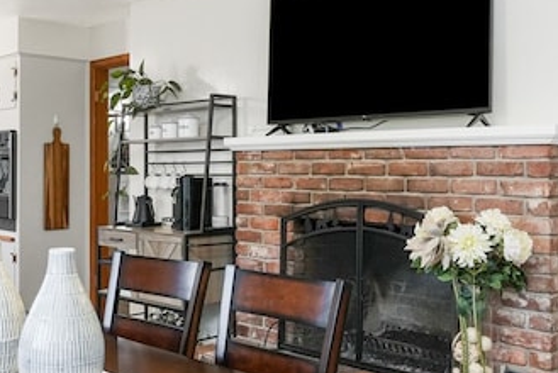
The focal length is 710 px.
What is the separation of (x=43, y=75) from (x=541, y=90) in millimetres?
3938

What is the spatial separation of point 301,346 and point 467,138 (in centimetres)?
145

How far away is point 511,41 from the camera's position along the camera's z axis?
10.4ft

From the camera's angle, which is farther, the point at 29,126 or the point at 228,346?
the point at 29,126

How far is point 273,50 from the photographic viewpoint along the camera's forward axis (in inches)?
155

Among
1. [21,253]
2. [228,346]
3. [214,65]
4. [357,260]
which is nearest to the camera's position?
[228,346]

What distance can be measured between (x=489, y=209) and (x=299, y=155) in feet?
3.48

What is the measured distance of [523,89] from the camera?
10.3 ft

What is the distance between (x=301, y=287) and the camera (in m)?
1.77

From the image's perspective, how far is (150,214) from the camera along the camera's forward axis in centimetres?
450

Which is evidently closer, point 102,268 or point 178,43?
point 178,43

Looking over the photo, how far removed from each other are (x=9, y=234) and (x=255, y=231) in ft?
8.68

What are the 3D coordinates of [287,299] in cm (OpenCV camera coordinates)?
(2, 28, 178)

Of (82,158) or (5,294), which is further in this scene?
(82,158)

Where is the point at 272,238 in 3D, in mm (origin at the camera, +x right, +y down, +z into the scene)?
(-42, 276, 3778)

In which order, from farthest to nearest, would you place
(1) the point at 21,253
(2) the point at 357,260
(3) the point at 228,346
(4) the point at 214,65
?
(1) the point at 21,253 → (4) the point at 214,65 → (2) the point at 357,260 → (3) the point at 228,346

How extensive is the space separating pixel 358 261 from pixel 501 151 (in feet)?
2.83

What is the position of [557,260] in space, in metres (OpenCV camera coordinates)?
(1.10, 0.29, 2.92)

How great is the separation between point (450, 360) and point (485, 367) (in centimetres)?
40

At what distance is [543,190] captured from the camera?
287 cm

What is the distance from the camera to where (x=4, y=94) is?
18.3 feet

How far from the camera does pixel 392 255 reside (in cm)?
341

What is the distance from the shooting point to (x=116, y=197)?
16.4 feet
